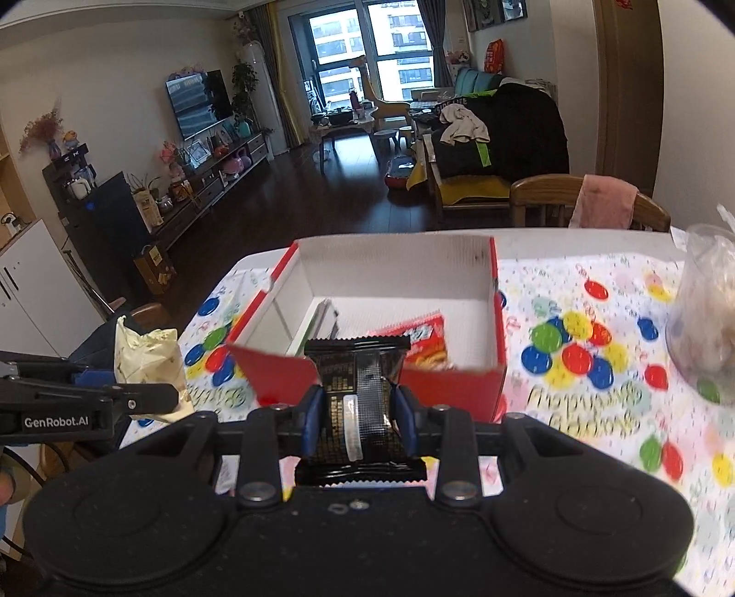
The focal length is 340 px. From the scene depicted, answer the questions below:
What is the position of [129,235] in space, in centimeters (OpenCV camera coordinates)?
(-160.6, -53.9, 194.4)

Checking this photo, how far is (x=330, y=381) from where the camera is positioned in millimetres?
139

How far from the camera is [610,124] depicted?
1471 mm

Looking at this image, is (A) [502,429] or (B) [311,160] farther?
(B) [311,160]

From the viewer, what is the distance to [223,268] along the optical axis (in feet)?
7.218

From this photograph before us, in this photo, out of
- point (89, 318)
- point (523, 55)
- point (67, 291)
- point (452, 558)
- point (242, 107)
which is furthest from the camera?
point (242, 107)

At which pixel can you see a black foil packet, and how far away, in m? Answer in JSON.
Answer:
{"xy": [360, 395], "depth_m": 0.135}

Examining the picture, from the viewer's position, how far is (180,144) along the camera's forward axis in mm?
2817

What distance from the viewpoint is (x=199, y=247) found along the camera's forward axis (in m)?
2.559

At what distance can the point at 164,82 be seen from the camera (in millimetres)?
2409

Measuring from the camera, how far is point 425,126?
2219 millimetres

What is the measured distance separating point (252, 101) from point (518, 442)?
16.152 ft

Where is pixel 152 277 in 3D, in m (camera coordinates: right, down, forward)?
(-1.446, -0.245, 2.052)

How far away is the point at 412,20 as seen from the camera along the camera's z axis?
330.9cm

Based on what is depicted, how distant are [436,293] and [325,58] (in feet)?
16.440

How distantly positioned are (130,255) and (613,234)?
8.385 ft

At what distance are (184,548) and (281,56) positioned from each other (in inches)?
203.14

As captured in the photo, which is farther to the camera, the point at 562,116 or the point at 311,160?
the point at 311,160
